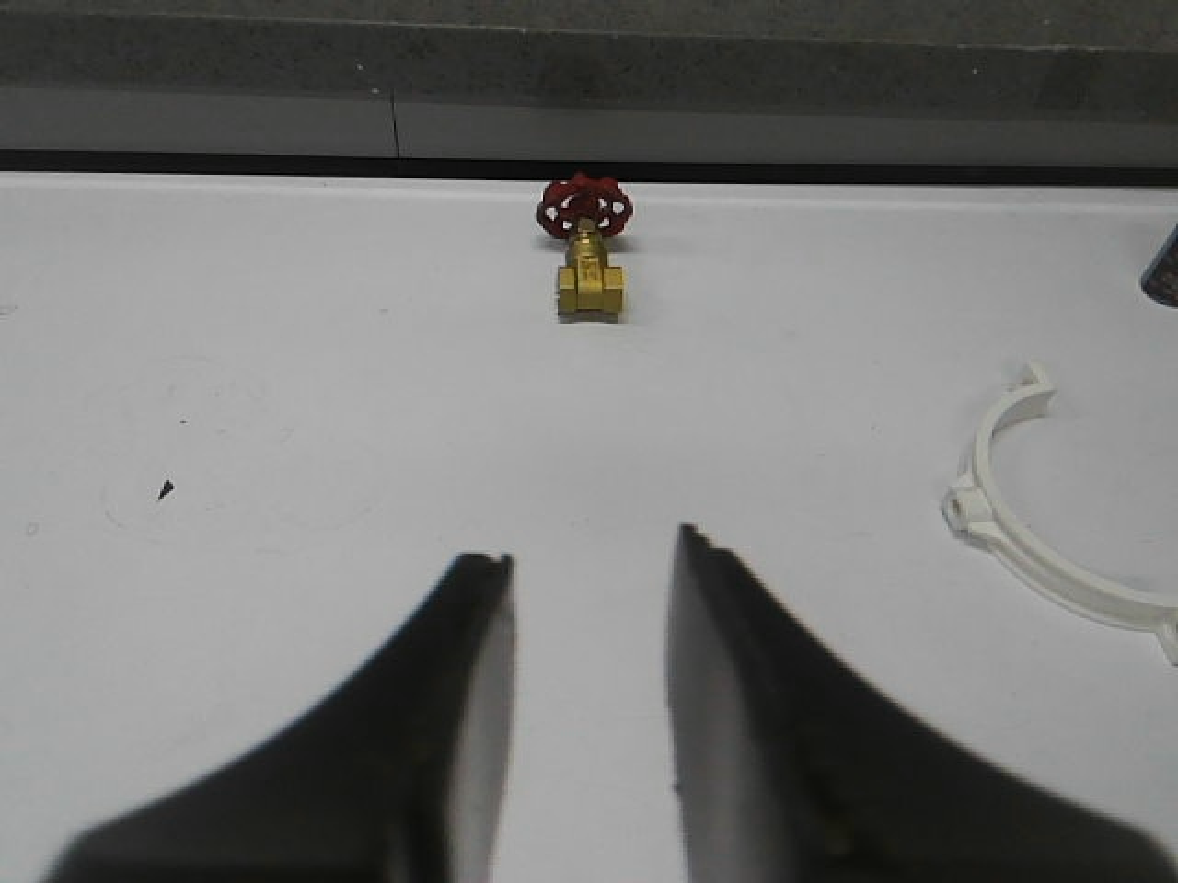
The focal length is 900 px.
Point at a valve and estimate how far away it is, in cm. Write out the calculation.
Position in the image: (582, 210)
Endpoints: (574, 318), (587, 177)
Span in pixels = sqrt((587 - 574)^2 + (318 - 177)^2) = 142 px
True span: about 7.4 cm
Depth = focal length * true span / span in pixels = 900 * 7.4 / 142 = 46.9 cm
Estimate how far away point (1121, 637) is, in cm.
36.8
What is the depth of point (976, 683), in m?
0.351
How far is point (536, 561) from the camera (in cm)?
37.6
